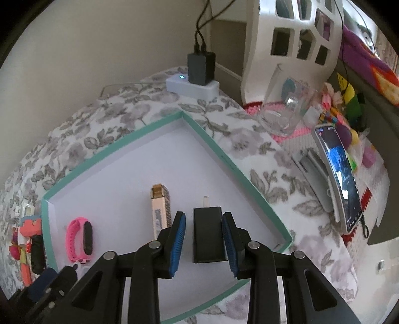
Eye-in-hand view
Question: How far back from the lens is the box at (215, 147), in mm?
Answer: 193mm

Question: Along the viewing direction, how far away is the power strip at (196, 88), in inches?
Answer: 10.6in

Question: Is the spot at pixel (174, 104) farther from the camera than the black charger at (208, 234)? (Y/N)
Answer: Y

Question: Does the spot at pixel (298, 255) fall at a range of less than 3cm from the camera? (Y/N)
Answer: N

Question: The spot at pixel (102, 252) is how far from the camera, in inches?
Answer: 5.8in

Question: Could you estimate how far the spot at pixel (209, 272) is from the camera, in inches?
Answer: 5.5in

